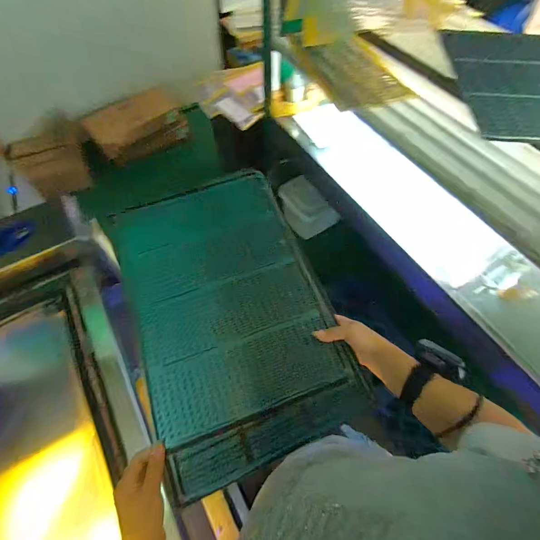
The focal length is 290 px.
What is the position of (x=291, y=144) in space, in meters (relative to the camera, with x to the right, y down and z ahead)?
(0.120, -0.709, 1.654)

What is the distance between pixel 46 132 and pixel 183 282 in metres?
1.77

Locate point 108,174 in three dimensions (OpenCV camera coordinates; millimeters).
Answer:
(-1136, -670, 2054)

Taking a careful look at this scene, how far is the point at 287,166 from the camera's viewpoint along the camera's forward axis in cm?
177.1

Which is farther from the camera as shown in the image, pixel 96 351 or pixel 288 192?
pixel 288 192

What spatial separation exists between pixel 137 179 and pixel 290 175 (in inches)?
47.74

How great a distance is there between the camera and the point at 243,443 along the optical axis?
44.0 cm

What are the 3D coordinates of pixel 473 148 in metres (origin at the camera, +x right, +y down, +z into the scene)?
(0.564, -0.337, 0.810)

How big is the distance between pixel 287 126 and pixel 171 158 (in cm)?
124.3

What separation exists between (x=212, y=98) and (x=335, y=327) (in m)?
1.76

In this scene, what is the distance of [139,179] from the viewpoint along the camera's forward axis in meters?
2.23

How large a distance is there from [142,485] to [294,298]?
0.35m

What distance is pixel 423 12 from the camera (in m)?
0.78

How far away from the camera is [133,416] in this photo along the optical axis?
585mm

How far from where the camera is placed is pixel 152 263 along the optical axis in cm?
56.7

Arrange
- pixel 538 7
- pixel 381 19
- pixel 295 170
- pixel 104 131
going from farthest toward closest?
pixel 104 131 > pixel 295 170 > pixel 538 7 > pixel 381 19

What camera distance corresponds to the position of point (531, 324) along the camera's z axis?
1.02 m

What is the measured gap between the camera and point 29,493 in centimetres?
70.4

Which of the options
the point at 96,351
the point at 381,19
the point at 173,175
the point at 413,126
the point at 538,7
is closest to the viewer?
the point at 96,351

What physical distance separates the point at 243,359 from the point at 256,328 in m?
0.05

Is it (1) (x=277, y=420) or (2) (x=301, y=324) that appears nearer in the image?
(1) (x=277, y=420)

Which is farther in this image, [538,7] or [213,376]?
[538,7]

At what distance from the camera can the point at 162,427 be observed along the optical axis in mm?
442
